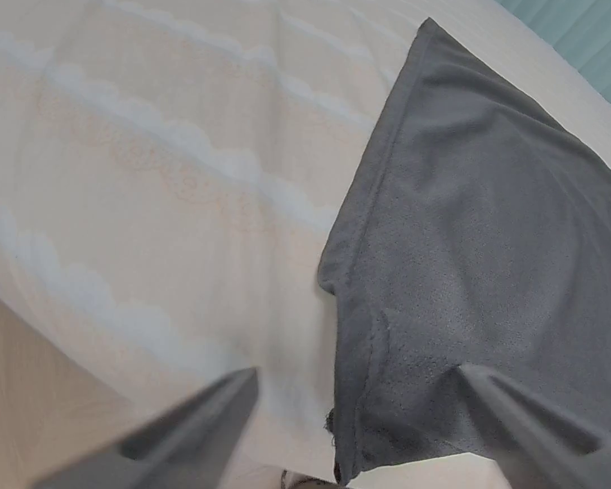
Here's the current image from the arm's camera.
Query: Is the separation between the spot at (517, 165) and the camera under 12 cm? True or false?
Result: False
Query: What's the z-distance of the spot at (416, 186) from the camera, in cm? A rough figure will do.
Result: About 15 cm
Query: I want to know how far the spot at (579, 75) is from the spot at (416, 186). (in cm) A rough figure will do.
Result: About 131 cm
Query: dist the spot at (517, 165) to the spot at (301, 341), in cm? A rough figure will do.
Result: About 22 cm
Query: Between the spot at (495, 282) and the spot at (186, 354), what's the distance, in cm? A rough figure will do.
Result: About 15 cm
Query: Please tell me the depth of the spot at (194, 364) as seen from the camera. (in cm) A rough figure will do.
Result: About 10 cm
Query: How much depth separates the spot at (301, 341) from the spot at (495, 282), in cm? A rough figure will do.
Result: About 3 cm
